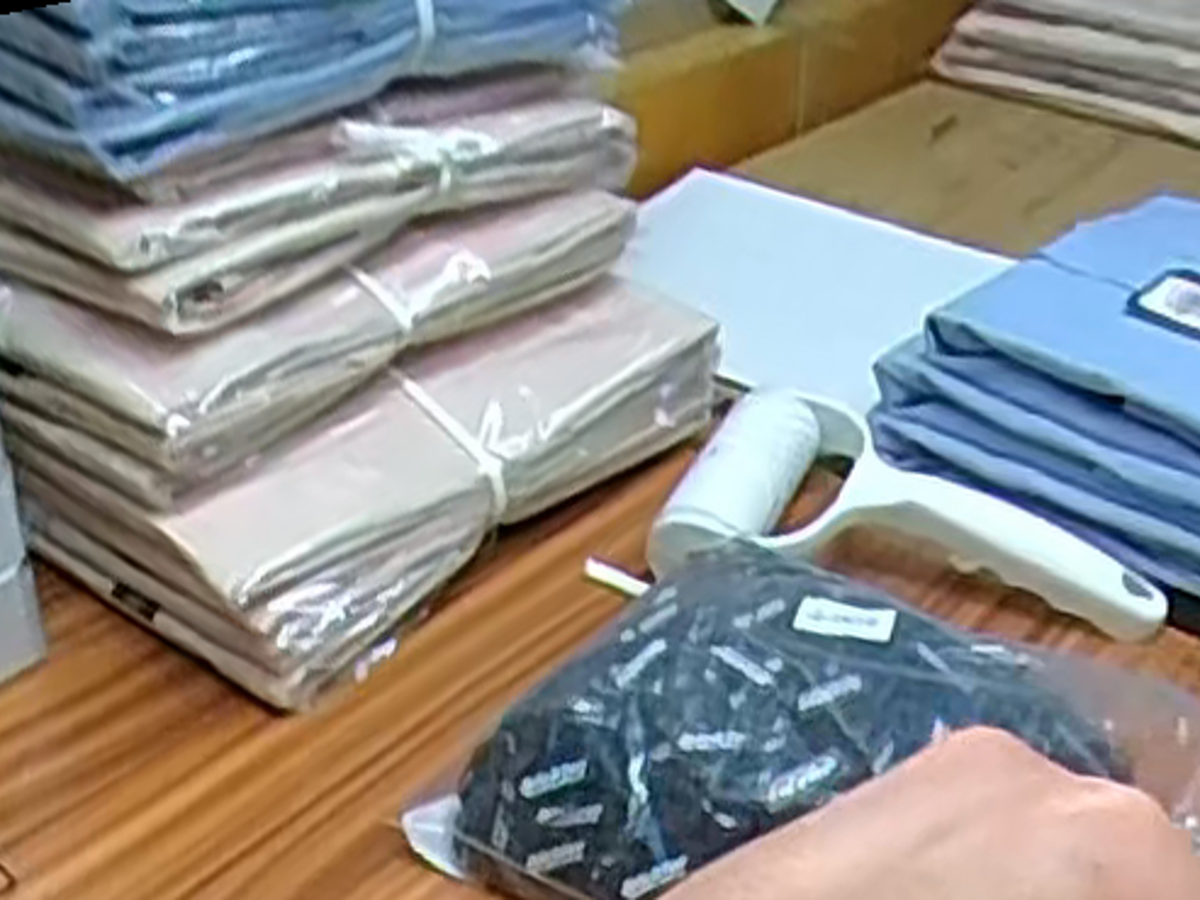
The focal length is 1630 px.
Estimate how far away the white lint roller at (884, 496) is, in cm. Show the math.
Endpoints: (649, 531), (1168, 604)
Actual span ≈ 21.0 cm
Apparent span = √((1168 − 649)² + (604 − 531)²) = 524 px
Distance = focal length × actual span ÷ apparent span = 1630 × 21.0 ÷ 524 = 65.3 cm
